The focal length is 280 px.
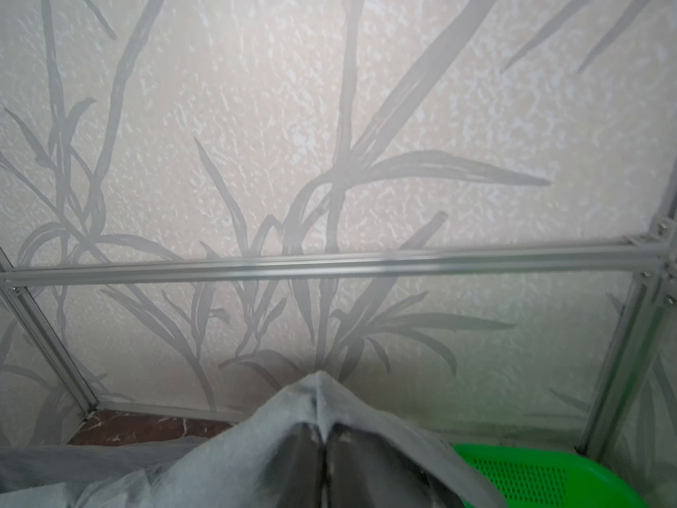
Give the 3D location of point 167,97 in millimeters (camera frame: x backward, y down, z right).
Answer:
(-420, -224, -262)

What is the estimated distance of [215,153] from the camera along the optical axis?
0.448 meters

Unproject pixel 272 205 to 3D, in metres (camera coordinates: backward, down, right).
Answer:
(-0.472, -0.076, -0.113)

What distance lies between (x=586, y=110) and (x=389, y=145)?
232 mm

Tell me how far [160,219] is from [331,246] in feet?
1.060

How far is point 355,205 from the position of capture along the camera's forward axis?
45.4 cm

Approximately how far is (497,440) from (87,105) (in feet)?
3.089

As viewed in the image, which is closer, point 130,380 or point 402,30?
point 402,30

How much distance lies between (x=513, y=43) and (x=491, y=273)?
11.06 inches

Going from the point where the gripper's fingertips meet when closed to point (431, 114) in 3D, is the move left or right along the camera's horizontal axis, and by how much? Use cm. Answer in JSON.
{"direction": "right", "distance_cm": 12.9}

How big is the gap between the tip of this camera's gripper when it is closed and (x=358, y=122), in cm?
38.4

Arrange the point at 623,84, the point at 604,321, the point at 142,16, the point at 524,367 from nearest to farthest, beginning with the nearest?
the point at 623,84
the point at 142,16
the point at 604,321
the point at 524,367

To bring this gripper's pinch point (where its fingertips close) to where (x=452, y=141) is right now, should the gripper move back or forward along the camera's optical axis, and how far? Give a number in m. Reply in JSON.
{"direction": "forward", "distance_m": 0.305}

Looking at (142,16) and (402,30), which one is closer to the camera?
(402,30)

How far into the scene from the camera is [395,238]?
1.538 ft

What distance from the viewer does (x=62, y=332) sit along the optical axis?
681mm

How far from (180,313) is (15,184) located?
389 millimetres

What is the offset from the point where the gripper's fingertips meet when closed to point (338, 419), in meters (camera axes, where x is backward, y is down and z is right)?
(0.011, -0.006, 0.007)

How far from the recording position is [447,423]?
2.035 ft

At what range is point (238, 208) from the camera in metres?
0.483

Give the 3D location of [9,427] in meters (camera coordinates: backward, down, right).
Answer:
(-0.610, 0.379, -0.767)

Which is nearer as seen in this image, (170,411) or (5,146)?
(5,146)

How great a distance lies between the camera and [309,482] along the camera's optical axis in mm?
62

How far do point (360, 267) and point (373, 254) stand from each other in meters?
0.030

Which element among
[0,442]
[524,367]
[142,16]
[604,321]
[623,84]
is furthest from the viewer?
[0,442]

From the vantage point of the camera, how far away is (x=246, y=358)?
0.634m

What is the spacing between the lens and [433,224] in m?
0.451
